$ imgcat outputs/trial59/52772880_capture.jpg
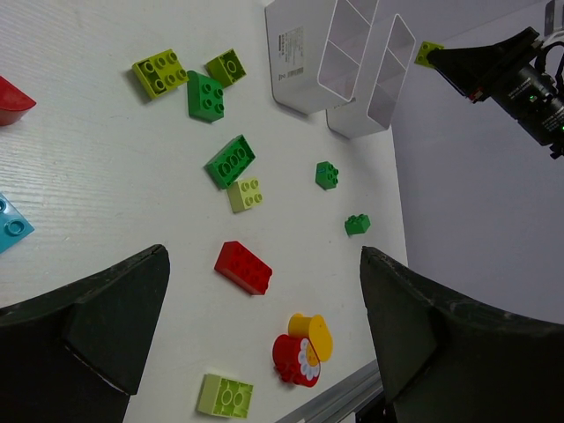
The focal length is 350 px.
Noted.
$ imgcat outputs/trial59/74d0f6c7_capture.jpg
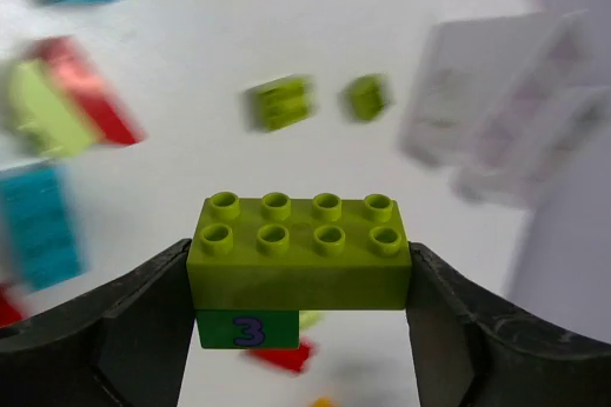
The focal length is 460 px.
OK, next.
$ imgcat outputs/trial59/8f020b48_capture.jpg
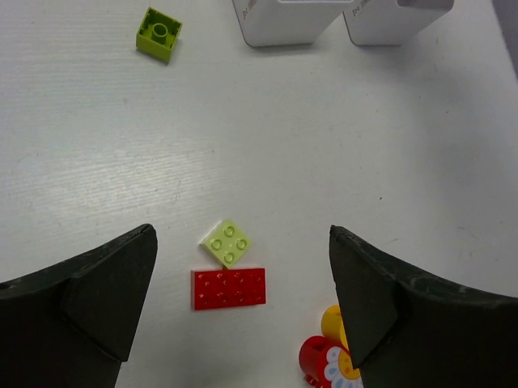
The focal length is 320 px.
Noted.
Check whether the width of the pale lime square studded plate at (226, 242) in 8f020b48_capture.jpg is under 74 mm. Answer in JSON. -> {"answer": true}
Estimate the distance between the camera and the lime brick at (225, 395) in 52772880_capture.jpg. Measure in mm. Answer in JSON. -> {"answer_mm": 321}
